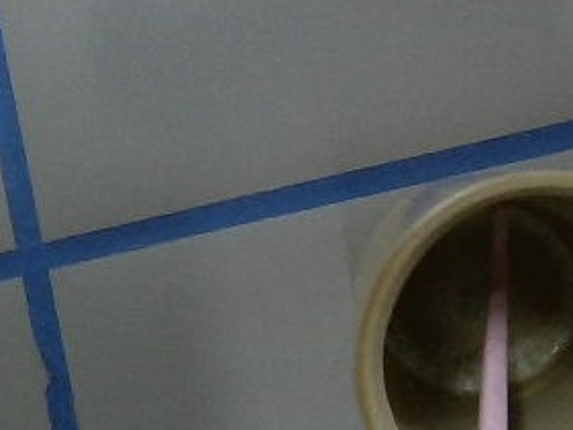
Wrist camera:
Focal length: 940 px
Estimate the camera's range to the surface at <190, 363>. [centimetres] 33.8cm
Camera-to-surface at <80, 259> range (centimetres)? 33.9cm
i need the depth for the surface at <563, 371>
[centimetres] 29.5cm
